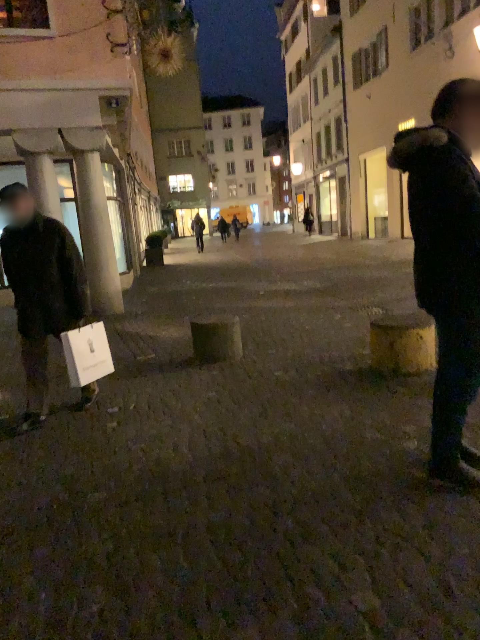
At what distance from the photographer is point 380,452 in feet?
9.07

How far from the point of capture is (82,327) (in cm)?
396

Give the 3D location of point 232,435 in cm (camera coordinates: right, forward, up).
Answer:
(-4, 319, -74)

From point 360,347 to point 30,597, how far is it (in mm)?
3536

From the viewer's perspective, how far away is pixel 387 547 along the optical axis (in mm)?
1976

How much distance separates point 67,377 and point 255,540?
235cm

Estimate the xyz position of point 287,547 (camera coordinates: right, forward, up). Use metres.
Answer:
(0.19, 2.03, -0.90)

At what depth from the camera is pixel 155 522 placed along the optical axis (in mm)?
2309

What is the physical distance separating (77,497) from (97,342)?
161cm

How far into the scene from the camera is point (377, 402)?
350 cm

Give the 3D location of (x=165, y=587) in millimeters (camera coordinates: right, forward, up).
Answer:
(-262, 1870, -972)

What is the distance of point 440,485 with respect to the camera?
2385mm

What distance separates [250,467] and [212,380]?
1665 mm

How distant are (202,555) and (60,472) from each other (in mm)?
1232

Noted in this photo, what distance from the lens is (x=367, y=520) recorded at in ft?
7.10

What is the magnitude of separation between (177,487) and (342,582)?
1.04 meters

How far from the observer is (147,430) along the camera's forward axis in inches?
134

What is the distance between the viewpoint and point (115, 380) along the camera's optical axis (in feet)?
15.5
